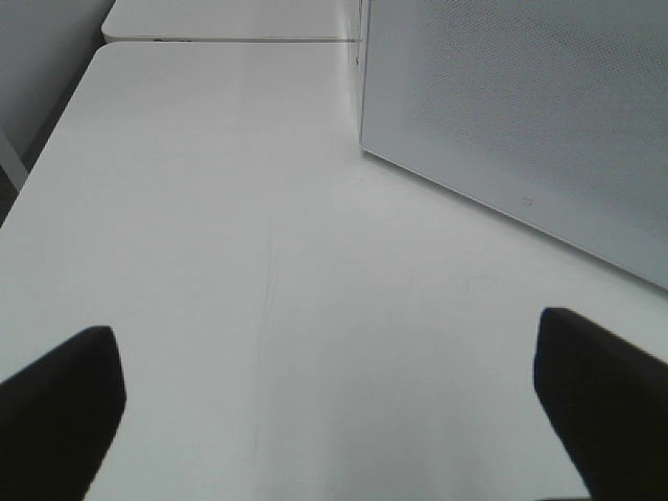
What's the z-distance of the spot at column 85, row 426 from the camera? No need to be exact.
The camera is 10 cm from the spot at column 85, row 426.

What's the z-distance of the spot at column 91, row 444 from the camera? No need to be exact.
The camera is 11 cm from the spot at column 91, row 444.

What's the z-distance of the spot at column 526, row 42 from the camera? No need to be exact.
The camera is 35 cm from the spot at column 526, row 42.

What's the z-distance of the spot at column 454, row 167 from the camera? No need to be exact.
The camera is 48 cm from the spot at column 454, row 167.

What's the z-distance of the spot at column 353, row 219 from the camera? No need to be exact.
The camera is 51 cm from the spot at column 353, row 219.

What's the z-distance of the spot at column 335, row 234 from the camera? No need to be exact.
The camera is 50 cm from the spot at column 335, row 234.

